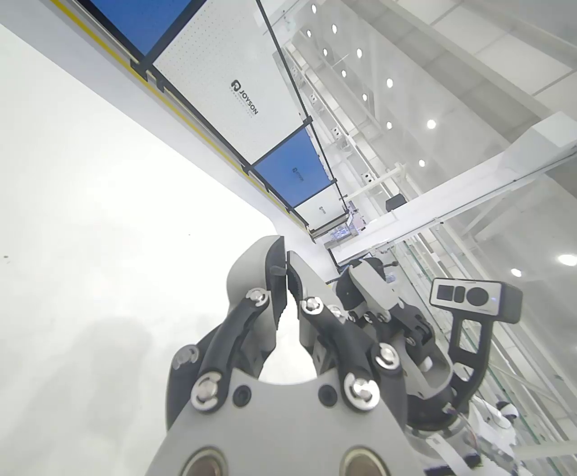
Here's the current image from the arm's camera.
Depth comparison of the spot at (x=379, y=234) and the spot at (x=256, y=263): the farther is the spot at (x=379, y=234).
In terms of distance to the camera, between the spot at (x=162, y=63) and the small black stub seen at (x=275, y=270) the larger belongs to the spot at (x=162, y=63).
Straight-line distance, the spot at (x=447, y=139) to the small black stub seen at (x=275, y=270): 423.5 cm.
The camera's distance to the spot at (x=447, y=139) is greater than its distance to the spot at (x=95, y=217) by 287.6 cm.
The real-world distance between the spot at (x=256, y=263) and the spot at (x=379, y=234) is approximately 334.9 cm.
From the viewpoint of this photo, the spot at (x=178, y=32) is 113.5 cm away.
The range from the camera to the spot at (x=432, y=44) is 280.2 cm.
